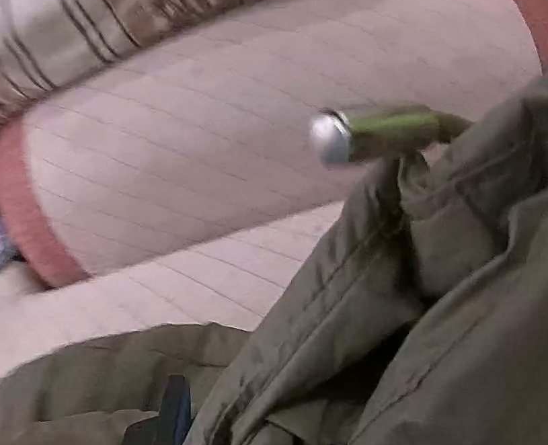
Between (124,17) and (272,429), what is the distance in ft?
1.480

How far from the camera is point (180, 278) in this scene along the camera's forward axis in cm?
43.7

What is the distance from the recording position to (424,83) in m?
0.415

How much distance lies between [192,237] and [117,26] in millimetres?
261

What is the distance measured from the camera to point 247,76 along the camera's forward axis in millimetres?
414

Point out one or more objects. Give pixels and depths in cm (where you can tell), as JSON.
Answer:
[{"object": "bed", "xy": [159, 302], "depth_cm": 41.9}, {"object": "jacket", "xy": [529, 289]}]

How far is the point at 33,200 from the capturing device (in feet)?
1.447

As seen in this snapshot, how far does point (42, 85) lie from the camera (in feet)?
1.392

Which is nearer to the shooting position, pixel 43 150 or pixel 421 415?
pixel 421 415

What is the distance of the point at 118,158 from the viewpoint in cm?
42.7

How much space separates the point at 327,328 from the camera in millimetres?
69

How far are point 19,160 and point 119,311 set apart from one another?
23.4 centimetres

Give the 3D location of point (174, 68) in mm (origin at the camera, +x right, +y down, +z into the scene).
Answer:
(-103, -172, 422)

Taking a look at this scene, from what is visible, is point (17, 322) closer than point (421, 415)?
No

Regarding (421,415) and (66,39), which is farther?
(66,39)

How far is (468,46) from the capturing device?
407mm

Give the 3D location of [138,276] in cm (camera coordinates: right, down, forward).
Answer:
(-15.7, 6.1, 45.6)

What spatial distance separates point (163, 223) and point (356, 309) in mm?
412
